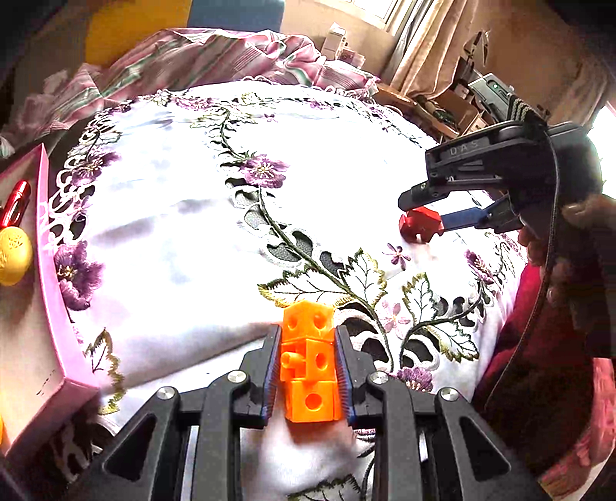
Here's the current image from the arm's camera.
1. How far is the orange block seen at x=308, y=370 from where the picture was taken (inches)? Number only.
3.8
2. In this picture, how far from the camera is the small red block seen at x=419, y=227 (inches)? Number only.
8.2
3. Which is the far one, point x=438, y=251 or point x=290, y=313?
point x=438, y=251
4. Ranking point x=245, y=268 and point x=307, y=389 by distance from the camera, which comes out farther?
point x=245, y=268
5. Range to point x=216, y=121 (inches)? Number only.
9.9
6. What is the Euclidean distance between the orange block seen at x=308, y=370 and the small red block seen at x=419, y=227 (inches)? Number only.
7.0
